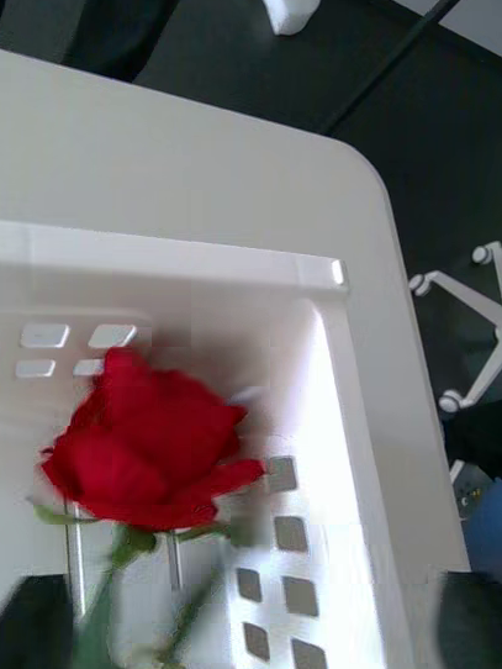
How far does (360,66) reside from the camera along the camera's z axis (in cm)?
173.4

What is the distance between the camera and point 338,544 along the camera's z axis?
185 millimetres

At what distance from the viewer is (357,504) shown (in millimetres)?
178

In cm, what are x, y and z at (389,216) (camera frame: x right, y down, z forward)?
(11.8, -10.0, 41.8)

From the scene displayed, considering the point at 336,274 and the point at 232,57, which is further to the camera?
the point at 232,57

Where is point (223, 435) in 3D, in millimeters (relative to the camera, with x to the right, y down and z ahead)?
(-12, 43, 206)

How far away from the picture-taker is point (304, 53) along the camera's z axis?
160.0cm

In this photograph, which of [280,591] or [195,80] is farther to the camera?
[195,80]

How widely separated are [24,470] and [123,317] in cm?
9.5

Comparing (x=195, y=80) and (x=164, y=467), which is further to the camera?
(x=195, y=80)

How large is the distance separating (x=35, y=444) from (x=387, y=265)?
29.4 cm

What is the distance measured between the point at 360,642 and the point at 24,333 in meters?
0.170

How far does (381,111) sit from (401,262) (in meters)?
1.523

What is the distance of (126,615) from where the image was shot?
219mm

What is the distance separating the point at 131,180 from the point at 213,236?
6.2 cm

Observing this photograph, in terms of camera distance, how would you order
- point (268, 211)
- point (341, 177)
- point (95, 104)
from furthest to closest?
point (341, 177)
point (268, 211)
point (95, 104)

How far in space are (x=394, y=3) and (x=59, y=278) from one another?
2.237 metres

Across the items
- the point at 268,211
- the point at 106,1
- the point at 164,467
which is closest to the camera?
the point at 164,467

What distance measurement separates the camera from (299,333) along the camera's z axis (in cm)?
19.9

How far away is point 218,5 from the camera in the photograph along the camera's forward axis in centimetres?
146.2

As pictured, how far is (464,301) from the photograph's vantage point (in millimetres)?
1527

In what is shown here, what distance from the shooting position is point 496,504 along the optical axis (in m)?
1.307

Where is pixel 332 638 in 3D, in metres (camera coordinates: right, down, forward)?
(0.032, 0.120, 0.187)
